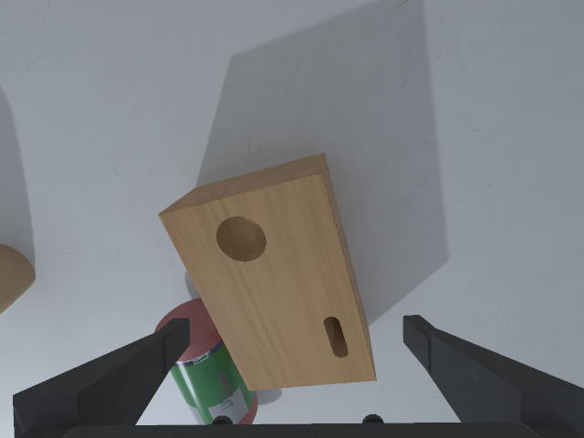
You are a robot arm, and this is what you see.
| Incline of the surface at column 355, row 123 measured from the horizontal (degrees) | 0 |
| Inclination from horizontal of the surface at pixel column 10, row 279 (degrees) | 80 |
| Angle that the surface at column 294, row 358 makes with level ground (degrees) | 0 |
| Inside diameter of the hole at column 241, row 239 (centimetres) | 3 |
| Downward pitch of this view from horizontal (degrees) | 64 |
